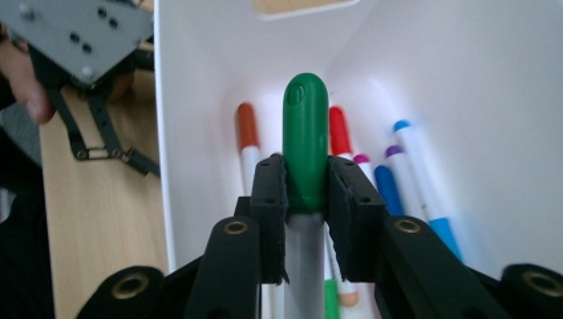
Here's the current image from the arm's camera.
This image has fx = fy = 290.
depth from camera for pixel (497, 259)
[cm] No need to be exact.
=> 20cm.
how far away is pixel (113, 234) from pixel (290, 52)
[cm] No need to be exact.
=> 21cm.
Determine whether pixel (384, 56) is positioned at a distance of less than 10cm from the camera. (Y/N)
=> N.
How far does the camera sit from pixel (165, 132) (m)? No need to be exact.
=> 0.11m.
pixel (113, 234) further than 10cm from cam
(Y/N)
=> Y.
